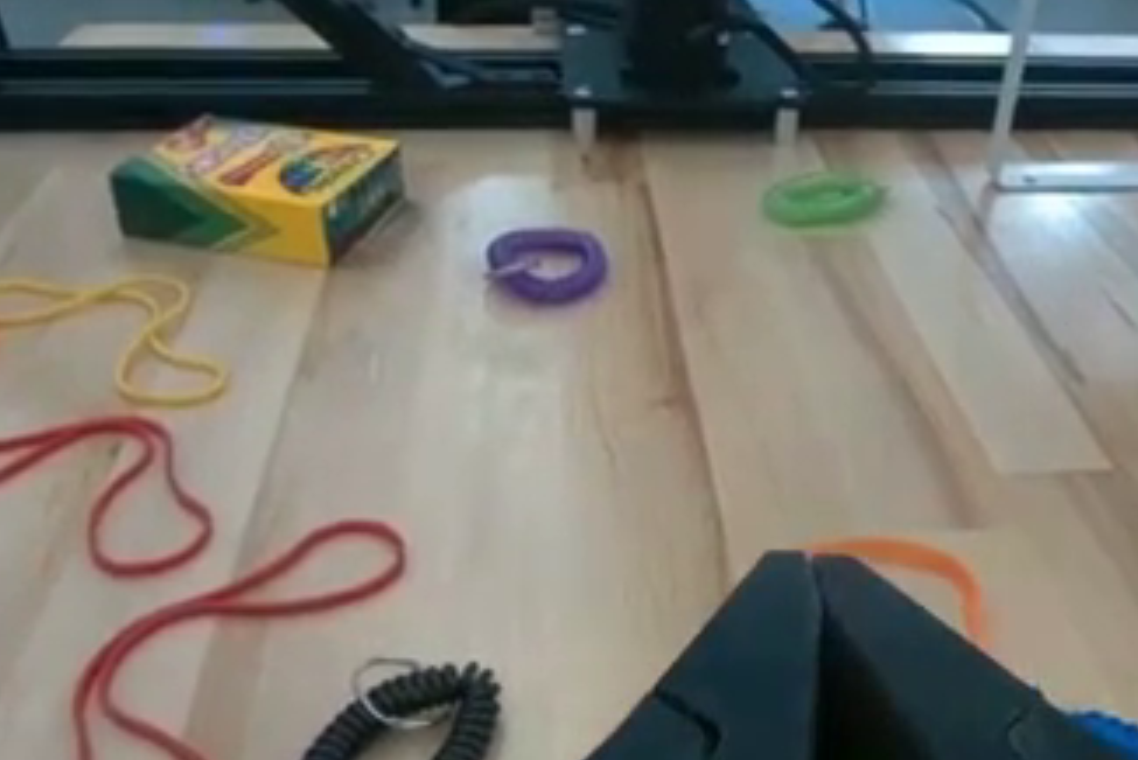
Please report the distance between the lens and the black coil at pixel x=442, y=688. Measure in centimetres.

About 27.2 cm

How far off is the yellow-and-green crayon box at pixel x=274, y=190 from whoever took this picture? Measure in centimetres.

About 45.8 cm

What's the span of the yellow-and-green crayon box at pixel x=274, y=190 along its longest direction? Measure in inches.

About 4.4 in

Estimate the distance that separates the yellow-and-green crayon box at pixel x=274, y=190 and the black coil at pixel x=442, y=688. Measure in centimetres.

About 26.7 cm

